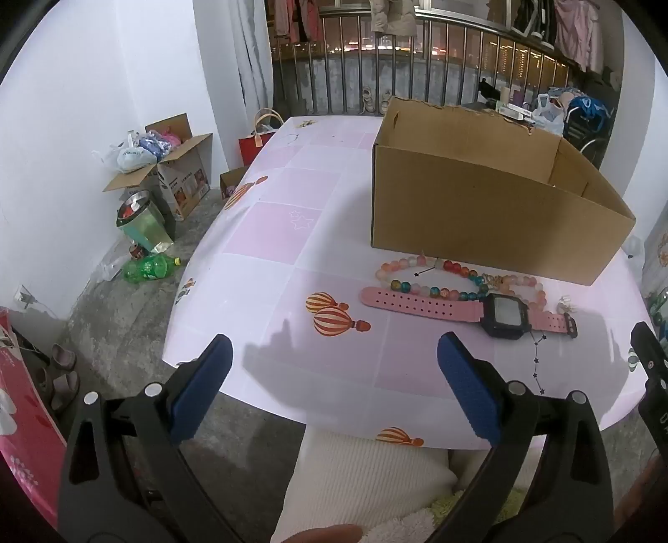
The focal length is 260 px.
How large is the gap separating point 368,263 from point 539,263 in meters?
0.19

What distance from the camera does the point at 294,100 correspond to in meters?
2.10

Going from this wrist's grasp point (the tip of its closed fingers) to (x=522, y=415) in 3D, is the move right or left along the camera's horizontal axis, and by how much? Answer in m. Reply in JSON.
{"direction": "right", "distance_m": 0.054}

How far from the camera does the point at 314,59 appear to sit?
1766 millimetres

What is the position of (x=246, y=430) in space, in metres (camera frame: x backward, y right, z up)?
(-0.554, -0.237, -0.435)

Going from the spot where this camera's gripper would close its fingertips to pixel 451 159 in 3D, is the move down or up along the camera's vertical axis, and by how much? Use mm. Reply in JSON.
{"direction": "up", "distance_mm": 116}

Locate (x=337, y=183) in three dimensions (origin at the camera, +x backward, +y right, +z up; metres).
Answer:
(-0.361, 0.003, 0.121)

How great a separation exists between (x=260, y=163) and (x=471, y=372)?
18.60 inches

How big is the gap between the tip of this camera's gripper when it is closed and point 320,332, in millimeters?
83

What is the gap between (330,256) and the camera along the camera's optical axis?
0.27 metres

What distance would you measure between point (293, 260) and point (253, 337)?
0.09 m

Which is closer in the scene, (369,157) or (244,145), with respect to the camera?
(369,157)

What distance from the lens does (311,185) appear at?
14.22 inches

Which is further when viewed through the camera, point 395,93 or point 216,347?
point 395,93

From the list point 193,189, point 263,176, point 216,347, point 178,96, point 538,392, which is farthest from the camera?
point 193,189

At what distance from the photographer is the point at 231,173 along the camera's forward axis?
1.19 metres

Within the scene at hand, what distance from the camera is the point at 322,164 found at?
0.41m

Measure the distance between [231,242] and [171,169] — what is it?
1.03 meters

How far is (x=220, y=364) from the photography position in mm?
92

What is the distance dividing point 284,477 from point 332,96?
2.65m

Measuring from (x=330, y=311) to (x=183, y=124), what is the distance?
1338 millimetres

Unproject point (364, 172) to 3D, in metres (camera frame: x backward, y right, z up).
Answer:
(-0.379, 0.045, 0.147)

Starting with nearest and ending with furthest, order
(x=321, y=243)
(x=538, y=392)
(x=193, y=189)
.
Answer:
(x=538, y=392)
(x=321, y=243)
(x=193, y=189)

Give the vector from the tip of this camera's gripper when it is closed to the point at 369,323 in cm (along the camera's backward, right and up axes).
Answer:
(-8.2, 2.9, -1.3)

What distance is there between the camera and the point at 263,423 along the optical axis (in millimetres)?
570

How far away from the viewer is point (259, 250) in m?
0.28

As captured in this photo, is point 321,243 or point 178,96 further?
point 178,96
